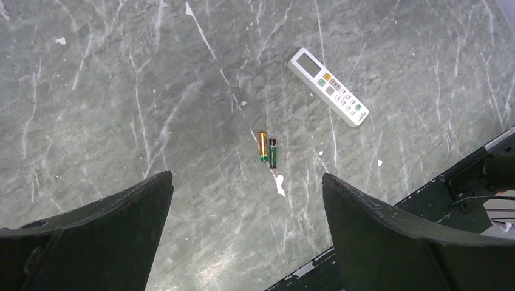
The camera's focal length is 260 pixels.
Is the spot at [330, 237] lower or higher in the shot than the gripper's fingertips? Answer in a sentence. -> The spot at [330, 237] is lower in the shot.
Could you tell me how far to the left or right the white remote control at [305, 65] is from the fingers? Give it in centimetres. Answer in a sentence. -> To be in line with the white remote control, the fingertips should slide 7.8 cm to the right.
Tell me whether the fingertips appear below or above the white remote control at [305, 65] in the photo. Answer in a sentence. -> The fingertips appear below the white remote control at [305, 65] in the photo.
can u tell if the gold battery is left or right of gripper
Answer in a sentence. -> Relative to the end effector, the gold battery falls on the right.
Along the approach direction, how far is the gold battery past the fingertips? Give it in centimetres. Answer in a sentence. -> The fingertips would come level with the gold battery after a forward move of 17.2 cm.
